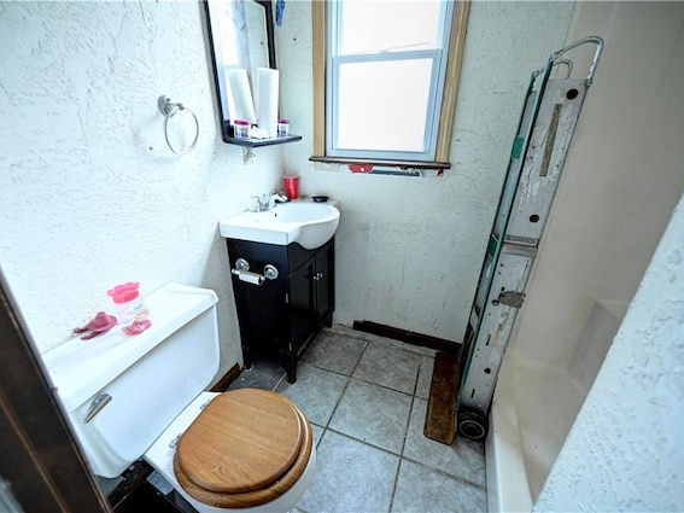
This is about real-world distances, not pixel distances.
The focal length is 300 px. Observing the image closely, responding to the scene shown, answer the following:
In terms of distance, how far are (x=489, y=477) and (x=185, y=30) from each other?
2.03m

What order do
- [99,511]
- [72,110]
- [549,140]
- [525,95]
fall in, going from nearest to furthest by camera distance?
1. [99,511]
2. [72,110]
3. [549,140]
4. [525,95]

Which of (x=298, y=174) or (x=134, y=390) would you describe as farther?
(x=298, y=174)

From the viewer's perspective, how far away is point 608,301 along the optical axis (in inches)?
60.4

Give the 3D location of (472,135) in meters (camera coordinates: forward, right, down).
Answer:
(1.47, 0.61, -0.57)

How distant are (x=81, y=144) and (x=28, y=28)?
258mm

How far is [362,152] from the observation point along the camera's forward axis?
170 centimetres

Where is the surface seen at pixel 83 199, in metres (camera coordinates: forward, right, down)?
(0.83, -0.74, -0.16)

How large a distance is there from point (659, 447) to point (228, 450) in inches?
36.5

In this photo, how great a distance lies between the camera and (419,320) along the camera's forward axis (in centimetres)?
192

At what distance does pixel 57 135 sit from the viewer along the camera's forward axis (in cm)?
75

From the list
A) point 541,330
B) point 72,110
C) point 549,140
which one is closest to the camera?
point 72,110

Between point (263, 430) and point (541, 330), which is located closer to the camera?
point (263, 430)

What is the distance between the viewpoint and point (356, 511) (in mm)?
1122

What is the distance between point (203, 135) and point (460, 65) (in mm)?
1155

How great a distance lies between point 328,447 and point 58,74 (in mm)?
1576

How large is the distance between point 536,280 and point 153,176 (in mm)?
1805

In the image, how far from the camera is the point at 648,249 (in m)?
1.43

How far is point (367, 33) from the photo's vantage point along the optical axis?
4.93 ft

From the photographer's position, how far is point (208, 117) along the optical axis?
1221mm

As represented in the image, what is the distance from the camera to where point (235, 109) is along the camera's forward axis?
1.33m

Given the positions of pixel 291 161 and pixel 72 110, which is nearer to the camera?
pixel 72 110

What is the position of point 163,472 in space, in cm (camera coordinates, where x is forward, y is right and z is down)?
(85, -52, 62)
